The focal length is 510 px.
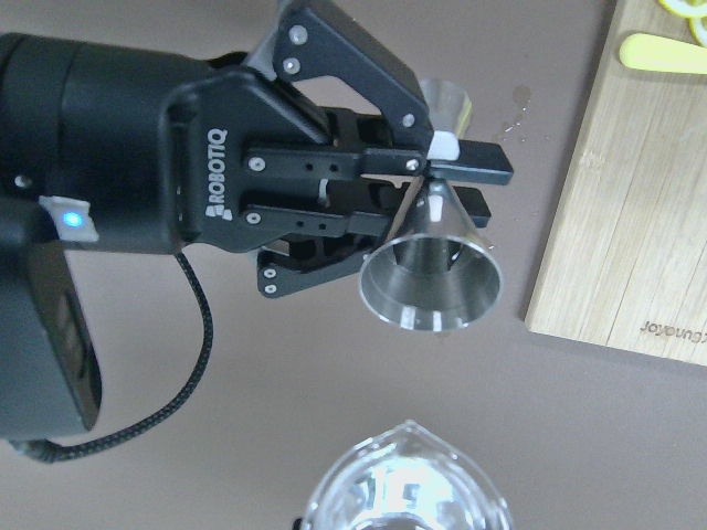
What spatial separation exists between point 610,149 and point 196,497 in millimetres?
501

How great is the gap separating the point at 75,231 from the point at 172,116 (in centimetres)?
4.9

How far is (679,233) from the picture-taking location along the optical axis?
1.245 ft

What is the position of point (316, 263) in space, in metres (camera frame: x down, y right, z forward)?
(0.000, -0.017, 0.226)

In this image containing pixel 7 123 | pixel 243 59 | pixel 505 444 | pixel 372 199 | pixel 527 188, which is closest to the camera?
pixel 7 123

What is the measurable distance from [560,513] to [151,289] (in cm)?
43.6

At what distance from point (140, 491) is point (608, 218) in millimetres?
517

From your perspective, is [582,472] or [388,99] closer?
[388,99]

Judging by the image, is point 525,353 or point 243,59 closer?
point 243,59

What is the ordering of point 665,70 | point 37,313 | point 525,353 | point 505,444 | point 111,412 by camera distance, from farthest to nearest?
1. point 111,412
2. point 505,444
3. point 525,353
4. point 665,70
5. point 37,313

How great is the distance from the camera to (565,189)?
15.23 inches

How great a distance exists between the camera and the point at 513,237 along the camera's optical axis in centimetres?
41.2

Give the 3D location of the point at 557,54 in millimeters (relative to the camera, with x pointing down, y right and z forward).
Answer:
(-151, 146, 368)

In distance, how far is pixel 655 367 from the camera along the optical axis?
0.43m

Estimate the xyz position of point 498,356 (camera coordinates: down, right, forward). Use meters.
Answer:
(0.081, 0.125, 0.444)

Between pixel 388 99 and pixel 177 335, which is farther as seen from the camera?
pixel 177 335

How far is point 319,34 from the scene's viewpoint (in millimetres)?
151

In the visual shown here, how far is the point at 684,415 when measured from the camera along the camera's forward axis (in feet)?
1.45

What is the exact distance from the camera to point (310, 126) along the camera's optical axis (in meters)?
0.18

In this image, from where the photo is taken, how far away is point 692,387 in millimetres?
432

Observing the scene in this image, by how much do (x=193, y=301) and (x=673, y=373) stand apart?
41.9 cm

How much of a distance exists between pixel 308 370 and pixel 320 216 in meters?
0.30

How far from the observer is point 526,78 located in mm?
376
